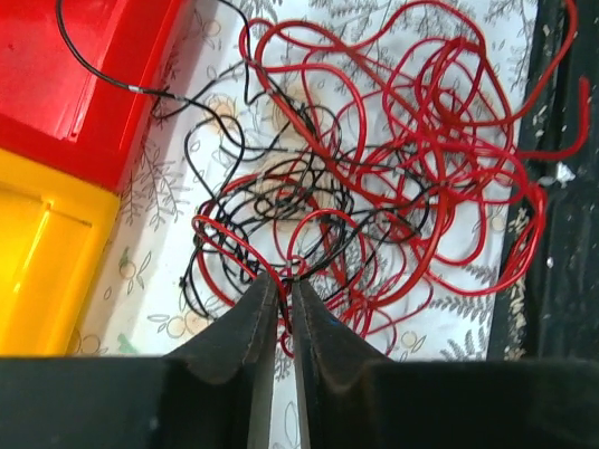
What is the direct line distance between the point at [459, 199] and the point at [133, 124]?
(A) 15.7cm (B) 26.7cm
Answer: A
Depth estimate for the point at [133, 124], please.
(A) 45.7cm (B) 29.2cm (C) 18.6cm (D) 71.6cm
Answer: C
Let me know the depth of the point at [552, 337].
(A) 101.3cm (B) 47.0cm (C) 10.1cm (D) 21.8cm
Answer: D
